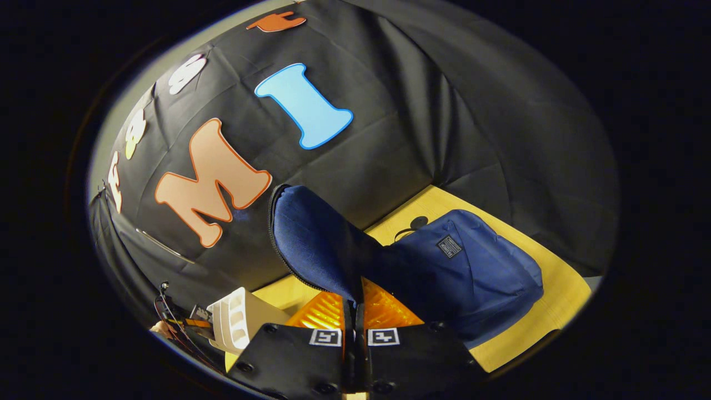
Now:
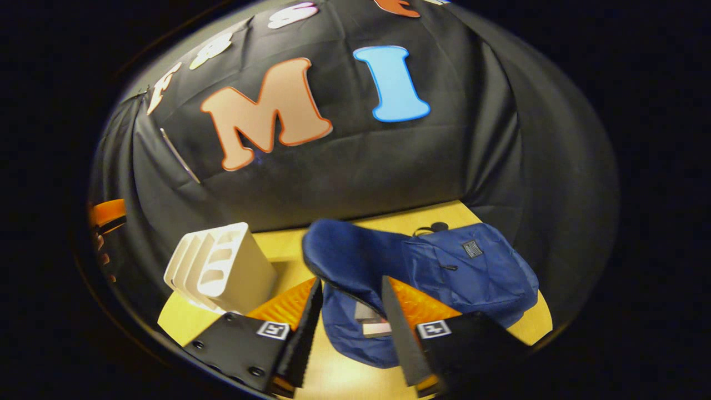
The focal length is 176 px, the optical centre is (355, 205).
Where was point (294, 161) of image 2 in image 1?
[256, 220]
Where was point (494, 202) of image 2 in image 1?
[467, 170]
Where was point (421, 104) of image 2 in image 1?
[342, 113]
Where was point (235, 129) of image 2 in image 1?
[193, 210]
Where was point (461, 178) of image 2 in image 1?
[420, 164]
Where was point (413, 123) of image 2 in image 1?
[343, 135]
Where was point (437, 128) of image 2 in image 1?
[369, 128]
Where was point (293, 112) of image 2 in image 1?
[230, 176]
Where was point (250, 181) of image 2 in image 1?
[233, 249]
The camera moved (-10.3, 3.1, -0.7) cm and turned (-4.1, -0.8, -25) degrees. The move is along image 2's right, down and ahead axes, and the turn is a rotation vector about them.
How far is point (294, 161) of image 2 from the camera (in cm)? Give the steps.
Same point in image 1: (256, 220)
Lens distortion: too large to triangulate
Depth ≈ 50.9 cm
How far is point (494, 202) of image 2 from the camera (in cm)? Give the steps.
Same point in image 1: (467, 170)
Lens distortion: too large to triangulate
Depth ≈ 61.9 cm
